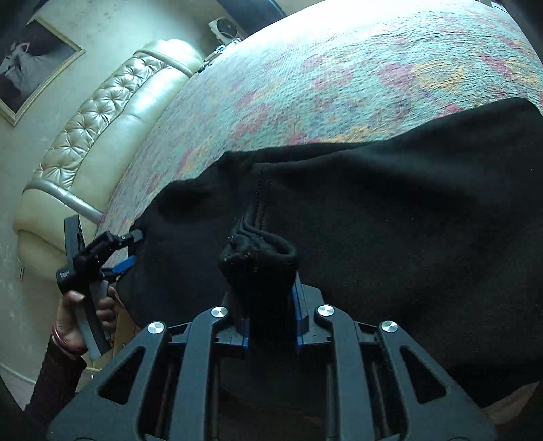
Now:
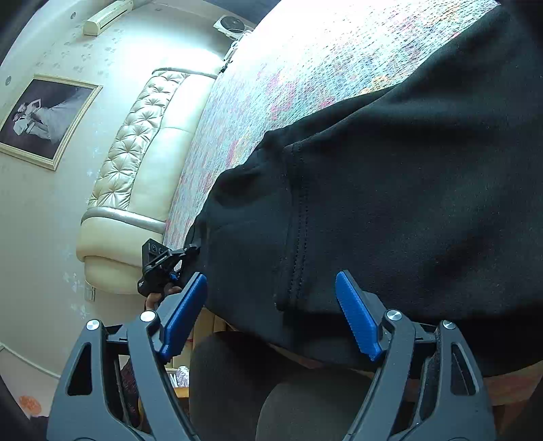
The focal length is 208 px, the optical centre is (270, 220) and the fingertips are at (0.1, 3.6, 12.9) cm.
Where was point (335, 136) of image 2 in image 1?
[306, 171]
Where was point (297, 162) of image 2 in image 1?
[256, 189]
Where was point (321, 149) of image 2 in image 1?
[287, 180]
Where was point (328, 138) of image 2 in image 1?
[297, 171]
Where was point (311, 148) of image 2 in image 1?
[276, 177]
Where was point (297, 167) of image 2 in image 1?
[256, 198]
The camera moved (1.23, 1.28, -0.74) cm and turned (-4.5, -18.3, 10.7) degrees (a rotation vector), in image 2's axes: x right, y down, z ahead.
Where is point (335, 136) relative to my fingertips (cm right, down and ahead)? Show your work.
Same point in image 1: (306, 171)
Lens distortion: too large to triangulate
Estimated depth ≈ 14.6 cm
Right of the camera ≈ 5.0 cm
Down from the camera ≈ -6.5 cm
Offset = (right, down, depth) - fingertips = (5.0, -6.5, 14.6) - (0.1, 3.6, 12.9) = (4.9, -10.1, 1.7) cm
Would closing now pinch that exact spot? no
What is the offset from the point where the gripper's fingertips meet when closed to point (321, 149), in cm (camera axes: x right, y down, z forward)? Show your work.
Same point in image 1: (287, 180)
Lens distortion: too large to triangulate
Estimated depth ≈ 15.7 cm
Right of the camera ≈ 4.1 cm
Down from the camera ≈ -5.7 cm
Offset = (right, down, depth) - fingertips = (4.1, -5.7, 15.7) - (0.1, 3.6, 12.9) = (4.0, -9.3, 2.8) cm
Would closing now pinch that exact spot? no
